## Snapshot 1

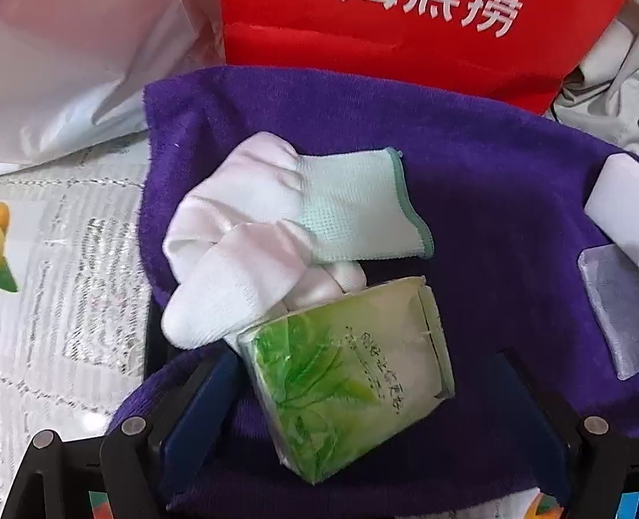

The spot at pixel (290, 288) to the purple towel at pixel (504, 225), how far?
The Euclidean distance from the spot at pixel (290, 288) to the purple towel at pixel (504, 225) measures 0.142 m.

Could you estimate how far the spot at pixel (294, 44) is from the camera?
The spot at pixel (294, 44) lies at roughly 0.178 m from the camera.

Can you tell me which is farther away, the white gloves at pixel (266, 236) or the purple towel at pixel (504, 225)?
Checking the white gloves at pixel (266, 236) against the purple towel at pixel (504, 225), the farther from the camera turns out to be the purple towel.

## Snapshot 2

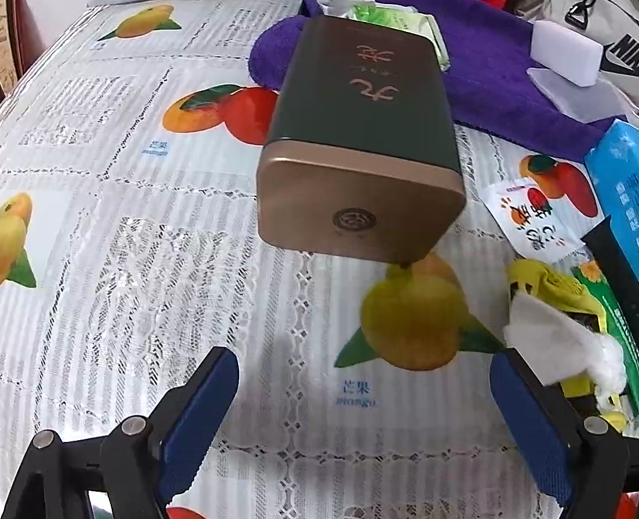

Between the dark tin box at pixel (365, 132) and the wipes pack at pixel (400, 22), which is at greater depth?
Comparing how far the dark tin box at pixel (365, 132) and the wipes pack at pixel (400, 22) are from the camera, the farther is the wipes pack.

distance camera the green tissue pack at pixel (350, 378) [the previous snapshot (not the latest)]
Seen from the camera, the green tissue pack at pixel (350, 378) lies at a depth of 0.113 m.

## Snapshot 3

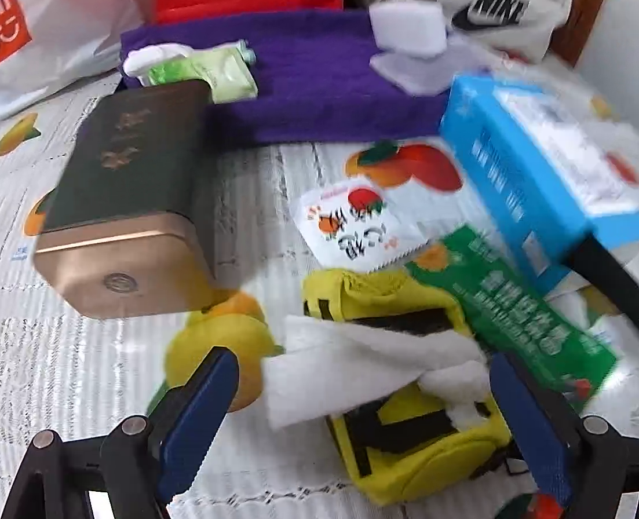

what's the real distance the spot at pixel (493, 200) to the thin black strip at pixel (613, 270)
From the spot at pixel (493, 200) to the thin black strip at pixel (613, 270) it is 0.094 m.

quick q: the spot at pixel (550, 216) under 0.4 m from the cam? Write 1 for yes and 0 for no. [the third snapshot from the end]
1

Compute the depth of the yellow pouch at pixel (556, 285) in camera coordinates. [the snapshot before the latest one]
From where the picture was taken, the yellow pouch at pixel (556, 285) is about 0.153 m away.

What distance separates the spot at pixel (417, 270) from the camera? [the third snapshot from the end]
The spot at pixel (417, 270) appears at a camera distance of 0.172 m.

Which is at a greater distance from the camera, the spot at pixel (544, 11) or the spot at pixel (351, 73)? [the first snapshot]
Of the spot at pixel (544, 11) and the spot at pixel (351, 73), the one with the larger depth is the spot at pixel (351, 73).

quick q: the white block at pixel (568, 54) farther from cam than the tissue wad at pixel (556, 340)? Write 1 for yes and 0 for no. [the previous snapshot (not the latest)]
1

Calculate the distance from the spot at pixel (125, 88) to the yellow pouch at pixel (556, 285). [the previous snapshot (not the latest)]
In the real scene, the spot at pixel (125, 88) and the yellow pouch at pixel (556, 285) are separated by 0.304 m, point to point.

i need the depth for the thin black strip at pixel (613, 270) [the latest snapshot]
The camera depth at the thin black strip at pixel (613, 270) is 0.128 m.

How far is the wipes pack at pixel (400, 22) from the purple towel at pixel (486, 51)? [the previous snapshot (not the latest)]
The 3D distance between the wipes pack at pixel (400, 22) and the purple towel at pixel (486, 51) comes to 0.149 m.

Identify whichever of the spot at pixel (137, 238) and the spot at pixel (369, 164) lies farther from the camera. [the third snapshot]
Of the spot at pixel (137, 238) and the spot at pixel (369, 164), the one with the larger depth is the spot at pixel (369, 164).

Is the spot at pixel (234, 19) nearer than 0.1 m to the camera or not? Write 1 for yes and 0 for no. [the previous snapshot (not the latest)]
0

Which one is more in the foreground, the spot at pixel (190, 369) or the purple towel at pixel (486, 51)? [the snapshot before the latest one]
Of the spot at pixel (190, 369) and the purple towel at pixel (486, 51), the camera is closer to the spot at pixel (190, 369).

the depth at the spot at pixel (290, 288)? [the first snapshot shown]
In camera coordinates, the spot at pixel (290, 288) has a depth of 0.121 m.

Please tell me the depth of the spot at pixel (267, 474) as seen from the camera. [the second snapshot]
Looking through the camera, the spot at pixel (267, 474) is about 0.124 m away.

